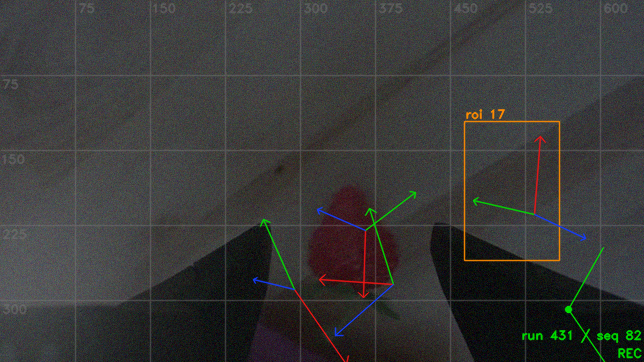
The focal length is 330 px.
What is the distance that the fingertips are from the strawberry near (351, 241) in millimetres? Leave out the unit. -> 5
